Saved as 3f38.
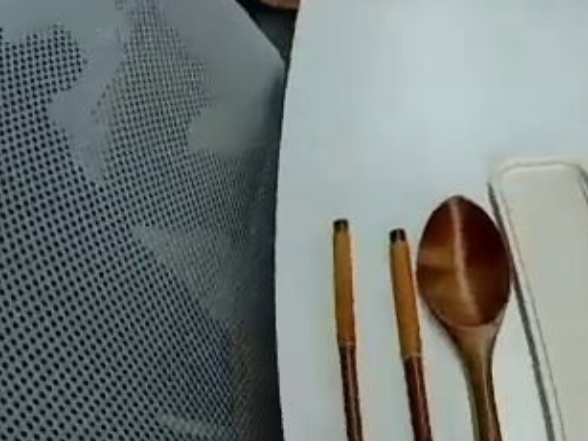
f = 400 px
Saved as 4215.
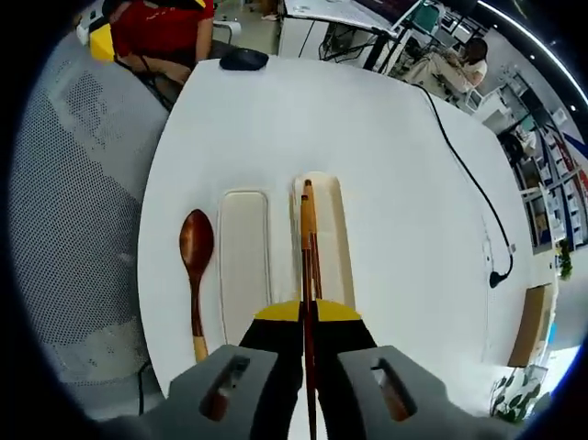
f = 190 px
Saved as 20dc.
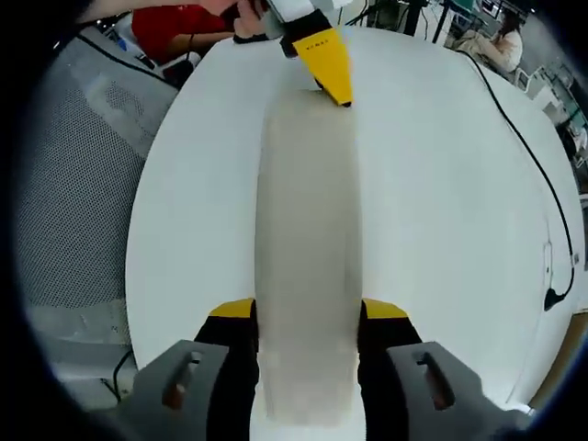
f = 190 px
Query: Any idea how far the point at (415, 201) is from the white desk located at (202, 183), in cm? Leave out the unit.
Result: 19.2
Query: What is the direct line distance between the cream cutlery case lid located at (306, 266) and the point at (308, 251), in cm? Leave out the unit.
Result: 0.8
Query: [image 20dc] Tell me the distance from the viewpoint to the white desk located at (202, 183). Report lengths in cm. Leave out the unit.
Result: 16.6
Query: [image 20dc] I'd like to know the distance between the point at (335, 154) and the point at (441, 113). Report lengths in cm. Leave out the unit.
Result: 18.4
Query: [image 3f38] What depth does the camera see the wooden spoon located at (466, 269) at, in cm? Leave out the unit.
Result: 15.3
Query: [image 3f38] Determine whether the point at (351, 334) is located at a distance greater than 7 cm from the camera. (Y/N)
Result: Y
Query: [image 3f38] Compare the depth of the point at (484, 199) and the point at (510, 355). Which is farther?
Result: point at (484, 199)
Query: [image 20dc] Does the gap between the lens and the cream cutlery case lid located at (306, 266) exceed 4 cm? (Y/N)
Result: Y
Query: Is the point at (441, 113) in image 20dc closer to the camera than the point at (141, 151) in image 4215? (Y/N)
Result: Y
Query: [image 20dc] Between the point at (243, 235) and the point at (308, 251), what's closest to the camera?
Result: point at (308, 251)
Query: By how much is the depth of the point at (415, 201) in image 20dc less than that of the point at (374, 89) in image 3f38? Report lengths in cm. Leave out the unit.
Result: 11.7
